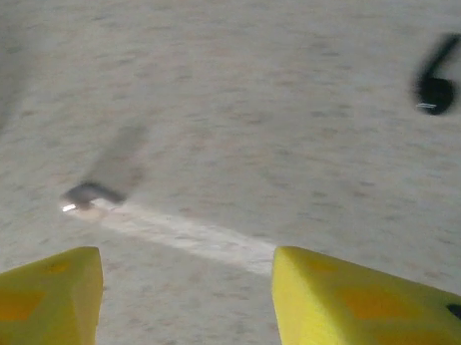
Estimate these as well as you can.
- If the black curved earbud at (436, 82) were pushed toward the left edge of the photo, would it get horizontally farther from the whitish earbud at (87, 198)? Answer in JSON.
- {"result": "no"}
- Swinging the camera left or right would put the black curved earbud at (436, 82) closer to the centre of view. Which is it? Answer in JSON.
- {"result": "right"}
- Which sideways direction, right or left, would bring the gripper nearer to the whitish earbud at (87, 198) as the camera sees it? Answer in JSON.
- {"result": "left"}
